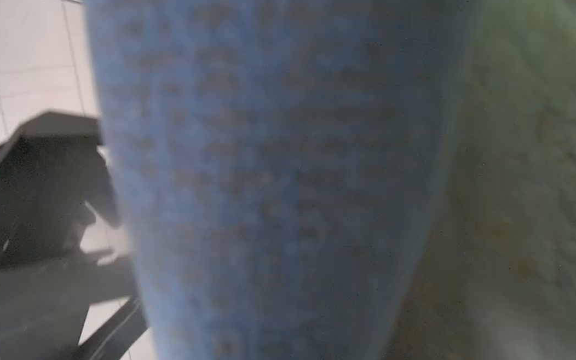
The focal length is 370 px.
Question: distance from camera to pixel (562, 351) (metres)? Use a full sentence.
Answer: In camera coordinates, pixel (562, 351) has a depth of 0.093m.

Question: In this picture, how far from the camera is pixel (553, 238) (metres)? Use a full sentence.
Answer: The camera is separated from pixel (553, 238) by 0.088m.

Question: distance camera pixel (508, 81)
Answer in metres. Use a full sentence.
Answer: From where the picture was taken, pixel (508, 81) is about 0.087m away.

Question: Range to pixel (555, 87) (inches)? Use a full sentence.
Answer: The depth of pixel (555, 87) is 3.1in.

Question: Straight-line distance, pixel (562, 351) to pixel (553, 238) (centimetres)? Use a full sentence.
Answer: The actual distance between pixel (562, 351) and pixel (553, 238) is close to 2.5cm.

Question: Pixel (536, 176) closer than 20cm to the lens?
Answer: yes

